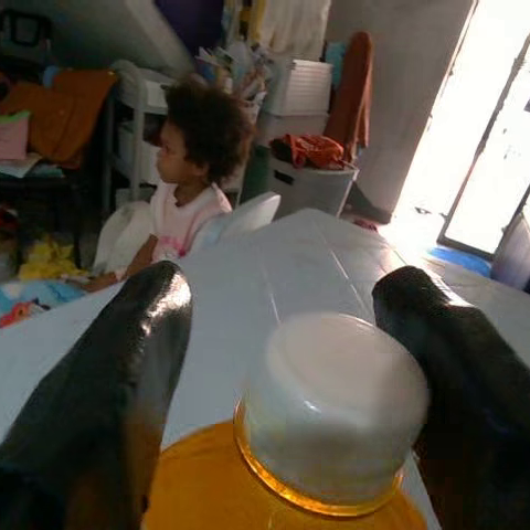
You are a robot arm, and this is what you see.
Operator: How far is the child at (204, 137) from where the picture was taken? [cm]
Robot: 94 centimetres
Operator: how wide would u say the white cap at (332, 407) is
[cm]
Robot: 3 centimetres
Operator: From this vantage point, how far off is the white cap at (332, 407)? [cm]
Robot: 6 centimetres
